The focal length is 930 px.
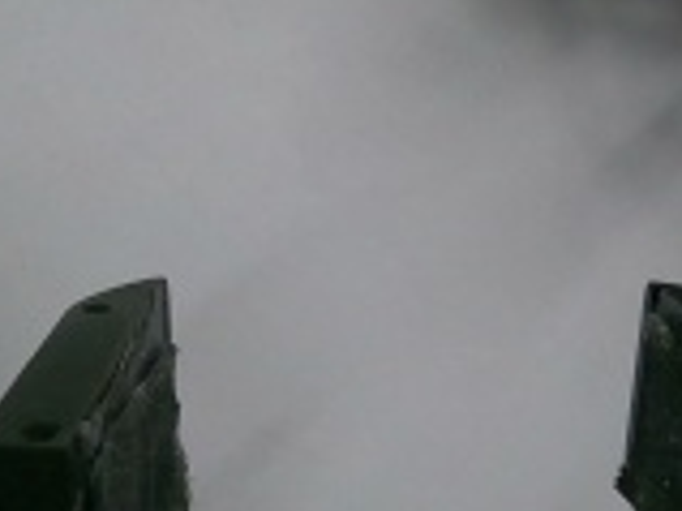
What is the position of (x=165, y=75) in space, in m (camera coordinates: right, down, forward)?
(-0.035, -0.036, 0.189)

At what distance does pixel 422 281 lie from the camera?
0.18 meters

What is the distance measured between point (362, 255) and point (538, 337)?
0.04 metres

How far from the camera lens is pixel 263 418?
0.507ft

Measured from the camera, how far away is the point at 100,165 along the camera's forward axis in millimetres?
171

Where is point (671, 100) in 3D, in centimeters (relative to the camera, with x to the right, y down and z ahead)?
(8.4, -3.9, 24.4)

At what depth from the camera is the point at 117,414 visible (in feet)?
0.27

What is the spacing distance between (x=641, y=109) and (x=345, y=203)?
0.09 metres

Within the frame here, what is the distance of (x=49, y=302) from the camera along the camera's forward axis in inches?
6.00

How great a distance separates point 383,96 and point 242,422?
0.285 feet

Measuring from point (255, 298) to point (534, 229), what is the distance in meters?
0.07

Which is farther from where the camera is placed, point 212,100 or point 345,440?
point 212,100

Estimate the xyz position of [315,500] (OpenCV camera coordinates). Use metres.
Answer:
(-0.004, 0.040, 0.149)

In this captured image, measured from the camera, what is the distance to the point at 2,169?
0.537ft

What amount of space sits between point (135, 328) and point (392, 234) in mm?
101

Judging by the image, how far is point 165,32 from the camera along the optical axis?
195 millimetres

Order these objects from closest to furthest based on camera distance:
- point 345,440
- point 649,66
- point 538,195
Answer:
point 345,440, point 538,195, point 649,66

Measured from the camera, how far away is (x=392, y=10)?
22.4 cm

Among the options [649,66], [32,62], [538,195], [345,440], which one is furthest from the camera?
[649,66]

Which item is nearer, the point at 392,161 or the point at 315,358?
the point at 315,358

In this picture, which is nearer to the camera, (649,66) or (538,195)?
(538,195)

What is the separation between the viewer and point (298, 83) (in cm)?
20.1
